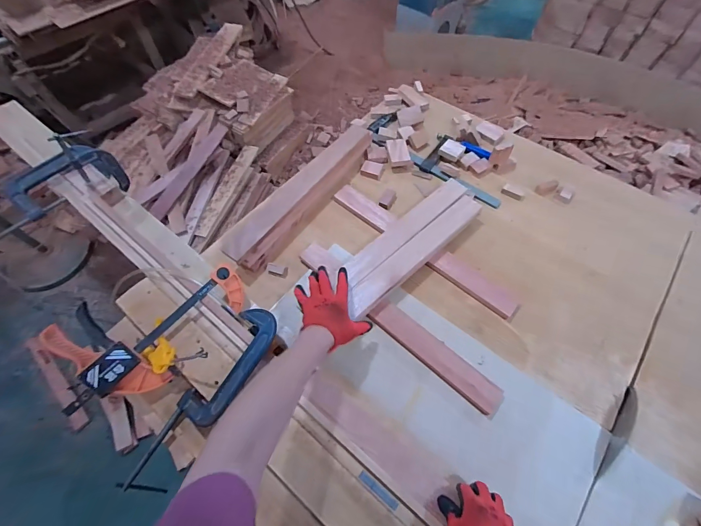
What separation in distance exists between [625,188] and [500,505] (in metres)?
0.947

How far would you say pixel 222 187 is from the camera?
152.3 cm

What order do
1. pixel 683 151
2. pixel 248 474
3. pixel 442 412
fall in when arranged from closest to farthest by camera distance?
pixel 248 474, pixel 442 412, pixel 683 151

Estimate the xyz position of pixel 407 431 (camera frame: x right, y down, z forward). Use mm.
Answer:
(109, 322, 641)

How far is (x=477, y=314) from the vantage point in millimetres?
772

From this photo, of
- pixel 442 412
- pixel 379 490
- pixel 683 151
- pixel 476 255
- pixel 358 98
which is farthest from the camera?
pixel 358 98

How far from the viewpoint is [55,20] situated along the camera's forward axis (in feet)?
5.121

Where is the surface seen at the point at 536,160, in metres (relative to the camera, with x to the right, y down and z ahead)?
(0.575, -0.318, 1.035)

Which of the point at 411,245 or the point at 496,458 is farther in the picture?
the point at 411,245

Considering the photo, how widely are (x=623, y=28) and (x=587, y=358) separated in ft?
7.716

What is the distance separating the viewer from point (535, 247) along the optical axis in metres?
0.847

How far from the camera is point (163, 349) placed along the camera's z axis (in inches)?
25.78

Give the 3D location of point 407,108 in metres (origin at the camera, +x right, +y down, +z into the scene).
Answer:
(0.186, -0.506, 1.089)

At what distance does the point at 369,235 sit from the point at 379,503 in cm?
57.0

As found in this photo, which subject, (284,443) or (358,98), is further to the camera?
(358,98)

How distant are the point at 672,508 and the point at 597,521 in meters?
0.147

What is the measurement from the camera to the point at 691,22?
182.6 centimetres

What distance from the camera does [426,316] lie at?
76.9 cm

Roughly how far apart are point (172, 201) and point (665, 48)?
2.835 meters

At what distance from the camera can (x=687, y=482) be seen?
634mm

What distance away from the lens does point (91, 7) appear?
1.567m

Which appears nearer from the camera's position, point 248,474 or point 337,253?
point 248,474

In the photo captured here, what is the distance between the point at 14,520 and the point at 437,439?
1.724 metres
